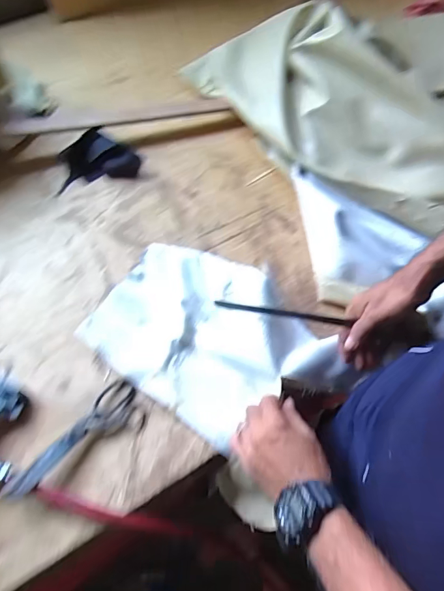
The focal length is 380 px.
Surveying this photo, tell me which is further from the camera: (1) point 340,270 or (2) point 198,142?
(2) point 198,142

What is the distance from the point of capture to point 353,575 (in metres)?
0.304

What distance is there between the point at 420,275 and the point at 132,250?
0.443 m

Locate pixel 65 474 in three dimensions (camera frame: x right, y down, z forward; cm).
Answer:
(-19.7, 22.4, 47.7)

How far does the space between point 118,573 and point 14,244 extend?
959 millimetres

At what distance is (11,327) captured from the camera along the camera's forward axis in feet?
1.902

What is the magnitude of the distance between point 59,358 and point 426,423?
1.561 feet

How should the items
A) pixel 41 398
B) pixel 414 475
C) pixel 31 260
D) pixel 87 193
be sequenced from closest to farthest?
1. pixel 414 475
2. pixel 41 398
3. pixel 31 260
4. pixel 87 193

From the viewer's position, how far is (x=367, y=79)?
666mm

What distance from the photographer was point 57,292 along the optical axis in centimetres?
61.6

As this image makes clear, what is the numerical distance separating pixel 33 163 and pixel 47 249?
22.9 cm

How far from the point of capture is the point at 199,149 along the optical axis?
0.761 m

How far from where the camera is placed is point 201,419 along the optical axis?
1.713ft

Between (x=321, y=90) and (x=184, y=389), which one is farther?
(x=321, y=90)

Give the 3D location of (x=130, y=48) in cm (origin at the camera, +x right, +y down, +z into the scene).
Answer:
(-26.8, -71.9, 107.3)

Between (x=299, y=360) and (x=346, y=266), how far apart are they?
0.160 metres

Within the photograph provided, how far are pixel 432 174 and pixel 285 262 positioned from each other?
0.899ft

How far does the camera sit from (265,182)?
28.33 inches

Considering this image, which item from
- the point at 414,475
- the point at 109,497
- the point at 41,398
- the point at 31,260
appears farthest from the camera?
the point at 31,260

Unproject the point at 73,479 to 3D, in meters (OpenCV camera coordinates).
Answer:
(-0.188, 0.231, 0.478)

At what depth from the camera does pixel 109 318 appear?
0.584 metres

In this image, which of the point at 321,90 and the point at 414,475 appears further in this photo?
the point at 321,90

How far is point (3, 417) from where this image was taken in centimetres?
50.9
